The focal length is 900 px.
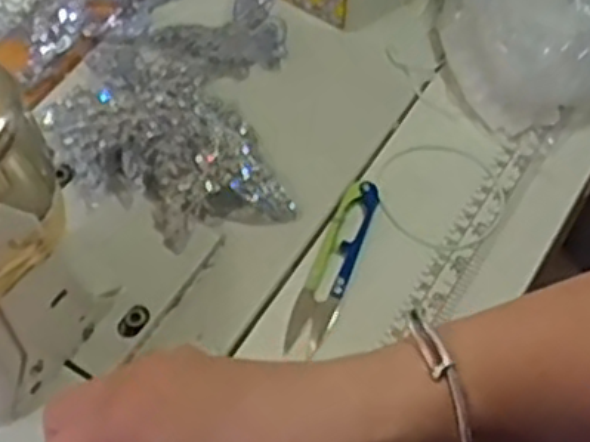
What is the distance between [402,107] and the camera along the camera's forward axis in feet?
1.758

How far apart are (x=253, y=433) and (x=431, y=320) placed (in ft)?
0.617

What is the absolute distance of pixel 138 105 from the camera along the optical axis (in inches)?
18.72

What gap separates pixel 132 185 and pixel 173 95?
54 mm

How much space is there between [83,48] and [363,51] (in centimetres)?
16.7

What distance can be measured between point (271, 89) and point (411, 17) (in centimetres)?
10.0

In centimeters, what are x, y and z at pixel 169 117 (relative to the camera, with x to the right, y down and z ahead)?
(-6.5, -5.4, 47.8)

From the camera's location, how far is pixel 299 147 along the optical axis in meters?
0.522

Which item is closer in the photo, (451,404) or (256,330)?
(451,404)

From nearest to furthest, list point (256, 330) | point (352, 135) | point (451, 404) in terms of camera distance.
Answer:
1. point (451, 404)
2. point (256, 330)
3. point (352, 135)

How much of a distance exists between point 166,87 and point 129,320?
0.425 ft

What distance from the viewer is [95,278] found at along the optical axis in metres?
0.471

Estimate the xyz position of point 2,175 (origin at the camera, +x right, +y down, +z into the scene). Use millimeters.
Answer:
(-102, -16, 328)

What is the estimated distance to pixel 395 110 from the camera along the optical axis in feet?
1.754

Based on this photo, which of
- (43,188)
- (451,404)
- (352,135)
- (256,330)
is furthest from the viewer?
(352,135)

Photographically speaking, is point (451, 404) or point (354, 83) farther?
point (354, 83)

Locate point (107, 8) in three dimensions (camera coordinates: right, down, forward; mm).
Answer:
(-114, -130, 561)

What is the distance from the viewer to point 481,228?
1.592 feet

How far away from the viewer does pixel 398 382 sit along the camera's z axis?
31.2 cm

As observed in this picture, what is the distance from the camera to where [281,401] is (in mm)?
309

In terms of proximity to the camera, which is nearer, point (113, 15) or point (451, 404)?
point (451, 404)

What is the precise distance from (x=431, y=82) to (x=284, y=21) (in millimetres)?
97

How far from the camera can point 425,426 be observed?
30.4cm
